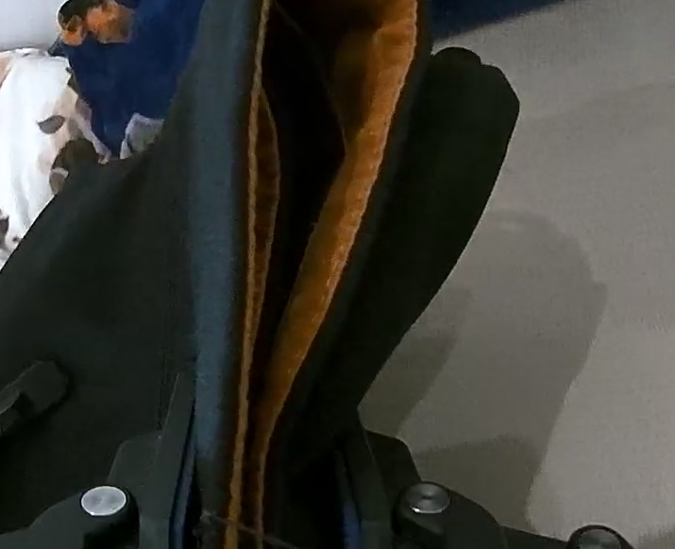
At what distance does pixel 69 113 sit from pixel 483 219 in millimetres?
512

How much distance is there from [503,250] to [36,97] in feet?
1.912

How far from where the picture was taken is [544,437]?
0.167m

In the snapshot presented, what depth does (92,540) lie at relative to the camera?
68 mm

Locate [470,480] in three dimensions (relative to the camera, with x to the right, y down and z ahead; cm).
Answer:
(4.4, 6.6, 17.7)

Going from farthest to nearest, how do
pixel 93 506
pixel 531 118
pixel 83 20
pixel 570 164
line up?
pixel 83 20 → pixel 531 118 → pixel 570 164 → pixel 93 506

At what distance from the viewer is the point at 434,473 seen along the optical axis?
0.187 m

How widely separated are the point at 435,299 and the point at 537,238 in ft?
0.150

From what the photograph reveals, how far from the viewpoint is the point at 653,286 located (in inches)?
6.38

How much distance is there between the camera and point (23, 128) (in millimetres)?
576

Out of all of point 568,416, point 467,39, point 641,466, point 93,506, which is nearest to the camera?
point 93,506

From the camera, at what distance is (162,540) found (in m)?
0.071

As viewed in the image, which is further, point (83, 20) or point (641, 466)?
point (83, 20)

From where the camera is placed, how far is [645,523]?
5.24 inches

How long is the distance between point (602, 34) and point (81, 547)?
24.9 cm

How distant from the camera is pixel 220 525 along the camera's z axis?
0.076m

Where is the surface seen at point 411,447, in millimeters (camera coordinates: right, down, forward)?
(27, 61, 198)

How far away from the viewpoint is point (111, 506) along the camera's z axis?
7.4 cm

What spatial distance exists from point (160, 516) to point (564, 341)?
0.142 meters

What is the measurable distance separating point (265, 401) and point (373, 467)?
0.067 ft

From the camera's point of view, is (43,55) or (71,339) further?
(43,55)

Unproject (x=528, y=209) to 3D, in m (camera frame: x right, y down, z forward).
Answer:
(0.072, -0.023, 0.209)
